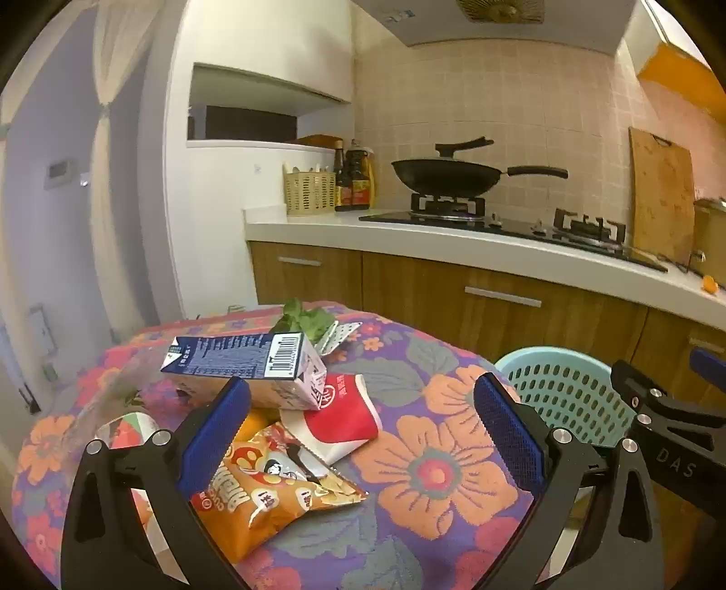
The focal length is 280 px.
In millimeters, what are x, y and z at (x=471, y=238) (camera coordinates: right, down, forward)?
(182, -103, 438)

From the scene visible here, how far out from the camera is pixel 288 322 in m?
0.325

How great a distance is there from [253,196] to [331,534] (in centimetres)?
83.5

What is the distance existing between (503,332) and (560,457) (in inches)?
18.48

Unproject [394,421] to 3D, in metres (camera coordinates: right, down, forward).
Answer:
(0.027, 0.103, 0.221)

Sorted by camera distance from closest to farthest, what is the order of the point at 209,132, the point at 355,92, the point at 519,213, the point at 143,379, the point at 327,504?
the point at 327,504
the point at 143,379
the point at 519,213
the point at 355,92
the point at 209,132

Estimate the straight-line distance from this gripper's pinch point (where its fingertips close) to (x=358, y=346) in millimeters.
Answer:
202

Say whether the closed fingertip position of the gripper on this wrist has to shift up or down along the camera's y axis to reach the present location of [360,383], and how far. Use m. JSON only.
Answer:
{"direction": "down", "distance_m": 0.025}

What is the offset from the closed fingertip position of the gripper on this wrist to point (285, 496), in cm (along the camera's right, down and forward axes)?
(-4.0, 6.7, -1.5)

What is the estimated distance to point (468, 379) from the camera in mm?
263

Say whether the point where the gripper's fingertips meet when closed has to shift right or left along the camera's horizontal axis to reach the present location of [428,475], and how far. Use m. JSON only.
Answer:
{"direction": "right", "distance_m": 0.047}

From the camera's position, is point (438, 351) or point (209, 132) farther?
point (209, 132)

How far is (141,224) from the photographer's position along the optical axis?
0.691 m

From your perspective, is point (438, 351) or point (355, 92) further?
point (355, 92)

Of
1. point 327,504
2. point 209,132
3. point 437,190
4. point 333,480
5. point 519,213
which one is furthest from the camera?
point 209,132

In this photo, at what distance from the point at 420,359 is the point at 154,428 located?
0.266 metres

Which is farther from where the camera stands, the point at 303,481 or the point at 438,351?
the point at 438,351

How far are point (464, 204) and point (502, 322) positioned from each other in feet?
1.323

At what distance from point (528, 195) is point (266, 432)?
1.024 meters

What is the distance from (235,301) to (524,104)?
3.909 ft

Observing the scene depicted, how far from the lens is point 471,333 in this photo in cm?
51.1

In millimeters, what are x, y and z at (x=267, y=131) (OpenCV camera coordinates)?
(-450, -789, 1079)

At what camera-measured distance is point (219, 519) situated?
0.309ft

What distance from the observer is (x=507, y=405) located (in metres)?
0.082

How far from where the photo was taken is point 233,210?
2.315 feet

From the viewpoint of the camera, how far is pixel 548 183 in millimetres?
754

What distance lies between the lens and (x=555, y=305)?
40.2 centimetres
